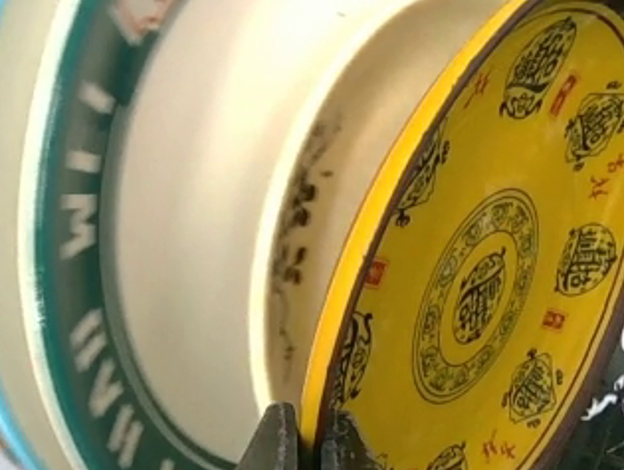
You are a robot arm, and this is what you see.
- what depth is pixel x=117, y=201 at
(in millimeters) No need to be exact.
- 156 mm
- Relative to the camera, is pixel x=535, y=117 farther off than pixel x=129, y=256? (yes/no)
- yes
- How far does pixel x=418, y=365 lie from the point of view of this shot? (in millimeters) No need to be exact.
- 188 mm
- Work out how far pixel x=379, y=413 is from the camera's viewpoint. (in millimeters) No need to be exact.
- 179 mm
- please estimate depth for pixel x=409, y=34
(in millimeters) No need to be exact.
- 187 mm
- How far is pixel x=395, y=429 from where the picture was taken? (in millimeters) No need to be exact.
- 187 mm
